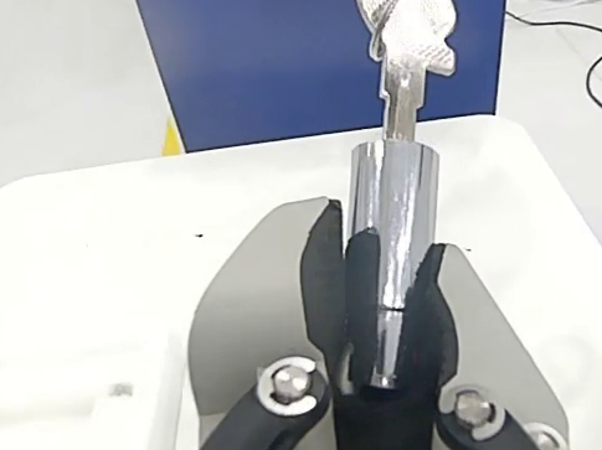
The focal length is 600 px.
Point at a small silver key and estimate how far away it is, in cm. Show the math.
Pixel: (406, 10)
Edges: (371, 41), (455, 24)
Apparent size = sqrt((455 - 371)**2 + (41 - 24)**2) = 86 px
Real size ~ 2.0 cm
Distance = focal length * real size / apparent size = 600 * 2.0 / 86 = 14.0 cm
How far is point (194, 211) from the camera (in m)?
0.60
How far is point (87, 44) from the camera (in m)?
2.21
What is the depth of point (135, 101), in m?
1.91
